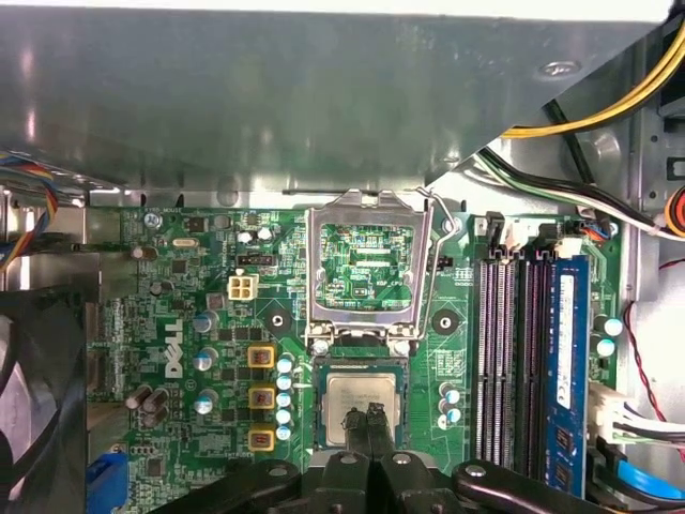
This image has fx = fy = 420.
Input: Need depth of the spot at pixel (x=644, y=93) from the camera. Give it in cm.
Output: Roughly 13.9 cm from the viewpoint.
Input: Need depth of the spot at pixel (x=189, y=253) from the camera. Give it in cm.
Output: Roughly 18.8 cm from the viewpoint.
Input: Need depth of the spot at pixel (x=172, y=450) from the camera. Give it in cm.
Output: Roughly 19.0 cm from the viewpoint.
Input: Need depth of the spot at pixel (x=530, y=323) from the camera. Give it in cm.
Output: Roughly 18.6 cm from the viewpoint.
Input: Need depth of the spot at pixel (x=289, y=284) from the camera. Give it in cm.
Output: Roughly 19.0 cm from the viewpoint.
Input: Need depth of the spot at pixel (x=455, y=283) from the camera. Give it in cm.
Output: Roughly 19.1 cm from the viewpoint.
